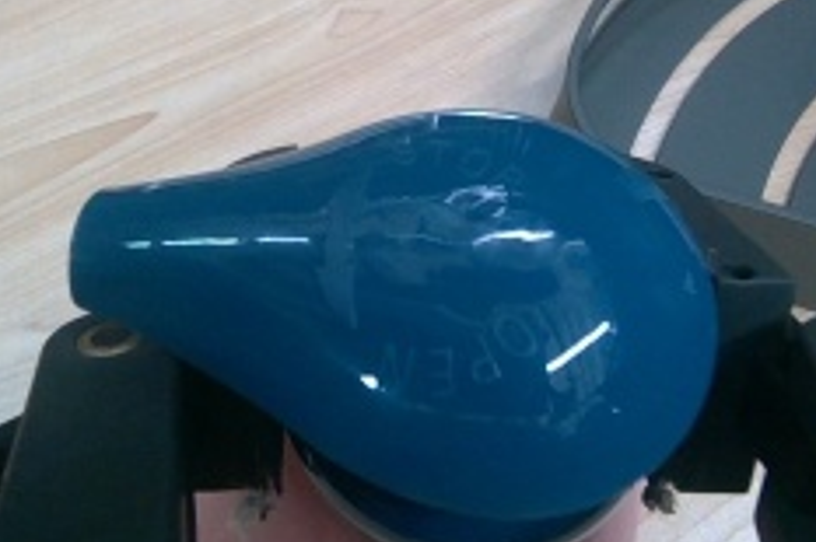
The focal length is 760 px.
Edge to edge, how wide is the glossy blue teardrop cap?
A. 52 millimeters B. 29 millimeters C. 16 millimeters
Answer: A. 52 millimeters
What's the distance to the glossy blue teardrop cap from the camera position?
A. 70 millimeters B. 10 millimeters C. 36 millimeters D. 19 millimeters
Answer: A. 70 millimeters
